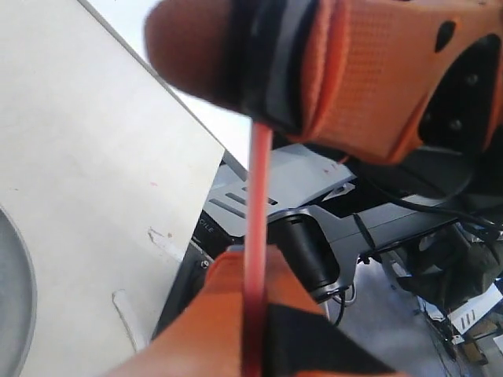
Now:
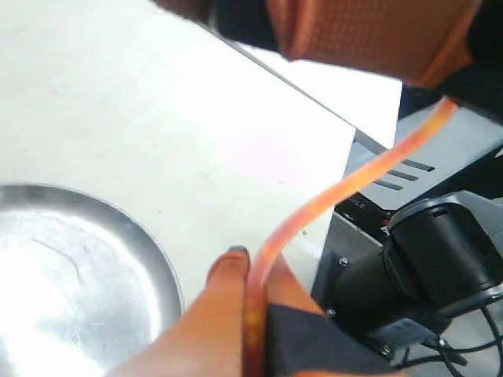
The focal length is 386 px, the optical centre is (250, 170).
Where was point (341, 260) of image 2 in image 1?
[203, 262]
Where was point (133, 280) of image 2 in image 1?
out of view
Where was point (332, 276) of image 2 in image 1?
[192, 278]
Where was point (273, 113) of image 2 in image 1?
[152, 117]
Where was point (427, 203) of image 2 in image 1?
[286, 212]
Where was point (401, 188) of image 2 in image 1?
[245, 216]
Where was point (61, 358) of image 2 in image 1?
out of view
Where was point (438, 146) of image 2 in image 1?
[282, 184]
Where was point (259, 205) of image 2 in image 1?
[129, 201]
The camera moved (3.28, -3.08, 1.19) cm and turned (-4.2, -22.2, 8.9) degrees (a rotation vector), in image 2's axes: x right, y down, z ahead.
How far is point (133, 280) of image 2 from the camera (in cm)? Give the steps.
Same point in image 1: out of view, so can't triangulate
Depth by eye ≈ 32.8 cm
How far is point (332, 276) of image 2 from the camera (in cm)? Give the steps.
Same point in image 1: (192, 278)
Lens distortion: small
With the camera's turn undone = (192, 278) rotated by (4.2, 22.2, -8.9) degrees = (359, 246)
Disparity in y = 246 - 276 = -30 px
Pixels from centre = 246 - 170 = 76 px
Depth = (focal length × move down - pixels from centre × move ahead) / disparity = (386 × (-3.08) - 76 × 1.19) / (-30) = (-1188.88 - 90.44) / (-30) = -1279.32 / (-30) = 42.6 cm
